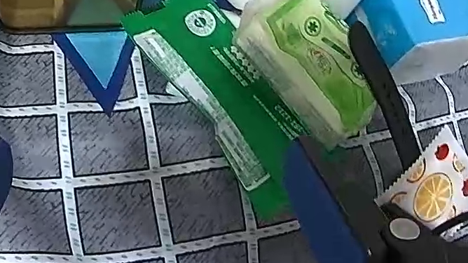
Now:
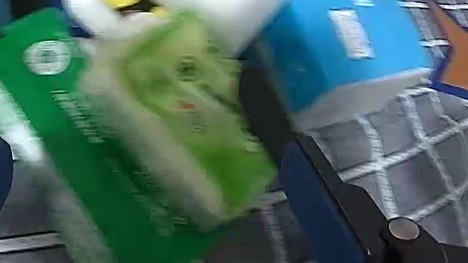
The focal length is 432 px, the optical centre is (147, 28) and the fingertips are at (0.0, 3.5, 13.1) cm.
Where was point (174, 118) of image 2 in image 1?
[307, 61]
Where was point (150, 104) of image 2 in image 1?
[289, 51]
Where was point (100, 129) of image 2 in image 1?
[249, 73]
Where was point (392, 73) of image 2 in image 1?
[464, 35]
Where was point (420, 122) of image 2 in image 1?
out of view
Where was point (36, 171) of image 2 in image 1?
[199, 108]
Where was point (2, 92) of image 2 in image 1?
[167, 49]
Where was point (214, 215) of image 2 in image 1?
[338, 134]
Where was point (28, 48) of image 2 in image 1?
[187, 15]
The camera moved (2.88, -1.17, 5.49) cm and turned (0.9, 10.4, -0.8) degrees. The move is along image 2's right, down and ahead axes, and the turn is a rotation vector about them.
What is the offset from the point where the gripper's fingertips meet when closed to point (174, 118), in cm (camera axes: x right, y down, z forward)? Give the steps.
In image 1: (307, 61)
Lens distortion: small
Without the rotation = (307, 61) rotated by (-0.9, -10.4, 0.8) degrees = (222, 68)
Parallax in y = 68 - 118 = -50 px
Pixels from centre = 68 - 28 = 40 px
Depth = (focal length · move down - pixels from centre · move ahead) / parallax = (432 · (-1.17) - 40 · 5.49) / (-50) = (-505.44 - 219.6) / (-50) = -725.04 / (-50) = 14.5 cm
Right of the camera = (x - centre x) · depth / focal length = (174 - 147) · 14.5 / 432 = 0.9 cm
Down from the camera = (y - centre y) · depth / focal length = (118 - 28) · 14.5 / 432 = 3.0 cm
Offset = (right, down, depth) - fingertips = (0.9, 3.0, 14.5) - (0.0, 3.5, 13.1) = (0.9, -0.5, 1.4) cm
Would the fingertips close on that exact spot? maybe
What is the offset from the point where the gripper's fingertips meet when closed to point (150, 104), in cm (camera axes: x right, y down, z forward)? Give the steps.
In image 1: (289, 51)
Lens distortion: too large to triangulate
Depth by eye ≈ 14.5 cm
Right of the camera = (x - centre x) · depth / focal length = (150 - 147) · 14.5 / 432 = 0.1 cm
Down from the camera = (y - centre y) · depth / focal length = (104 - 28) · 14.5 / 432 = 2.6 cm
Offset = (right, down, depth) - fingertips = (0.1, 2.6, 14.5) - (0.0, 3.5, 13.1) = (0.1, -0.9, 1.4) cm
Would the fingertips close on that exact spot? no
